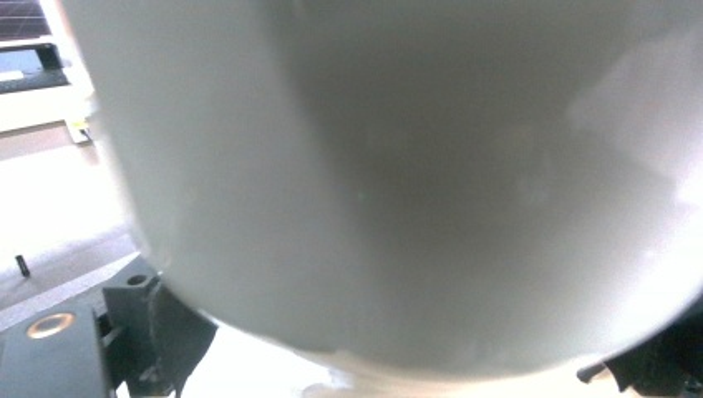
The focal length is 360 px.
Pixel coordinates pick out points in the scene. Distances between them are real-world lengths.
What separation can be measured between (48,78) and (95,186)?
438 mm

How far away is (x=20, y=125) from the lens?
3.714 ft

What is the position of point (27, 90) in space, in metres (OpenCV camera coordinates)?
(-1.138, -0.382, 1.254)

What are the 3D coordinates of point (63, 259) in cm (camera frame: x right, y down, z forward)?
(-130.6, 27.3, 161.8)

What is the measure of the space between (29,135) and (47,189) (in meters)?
0.20

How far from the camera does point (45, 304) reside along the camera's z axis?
4.633 feet

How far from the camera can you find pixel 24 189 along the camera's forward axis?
1.21 m

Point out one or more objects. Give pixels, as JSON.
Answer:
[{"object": "white tumbler", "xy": [398, 174]}]

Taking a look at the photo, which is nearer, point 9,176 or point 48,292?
point 9,176

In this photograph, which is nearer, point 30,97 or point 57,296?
point 30,97

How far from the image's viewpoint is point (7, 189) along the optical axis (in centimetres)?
118.5

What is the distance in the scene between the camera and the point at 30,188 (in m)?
1.23

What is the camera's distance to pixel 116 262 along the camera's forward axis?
162.4 cm

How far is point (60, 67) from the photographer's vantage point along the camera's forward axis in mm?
1488

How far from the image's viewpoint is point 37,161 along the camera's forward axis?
120.3cm

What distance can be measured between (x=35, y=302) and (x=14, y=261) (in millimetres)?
342

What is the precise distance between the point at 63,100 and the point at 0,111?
0.16 m
